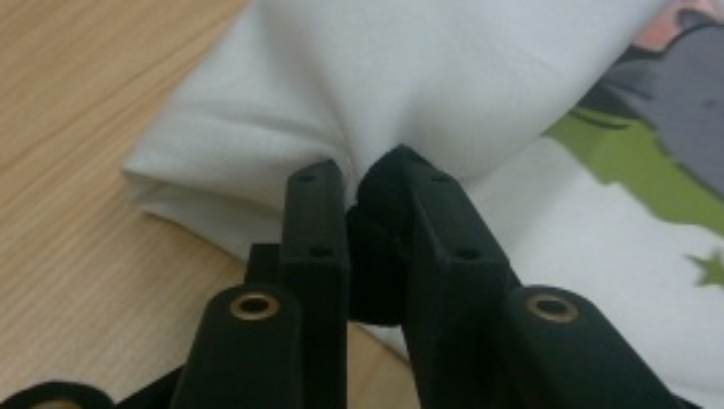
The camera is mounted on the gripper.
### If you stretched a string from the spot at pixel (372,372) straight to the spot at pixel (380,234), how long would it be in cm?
Measured in 3D, the distance from the spot at pixel (372,372) to the spot at pixel (380,234) is 5.1 cm.

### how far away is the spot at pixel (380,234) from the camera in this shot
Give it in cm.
Relative to the camera, the spot at pixel (380,234) sits at a depth of 9.5 cm.

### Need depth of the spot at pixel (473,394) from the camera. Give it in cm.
The distance from the camera to the spot at pixel (473,394) is 7.9 cm.

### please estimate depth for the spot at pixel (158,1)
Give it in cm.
The spot at pixel (158,1) is at a depth of 19.4 cm.

